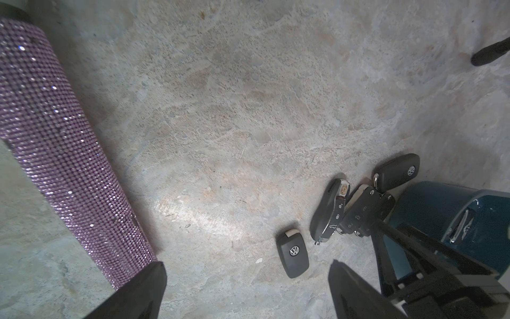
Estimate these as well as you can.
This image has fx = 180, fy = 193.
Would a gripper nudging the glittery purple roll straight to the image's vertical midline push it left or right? Right.
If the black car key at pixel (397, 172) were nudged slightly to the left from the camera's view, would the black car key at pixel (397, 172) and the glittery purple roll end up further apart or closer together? Closer together.
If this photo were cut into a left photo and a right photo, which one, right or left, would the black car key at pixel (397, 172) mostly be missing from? Left.
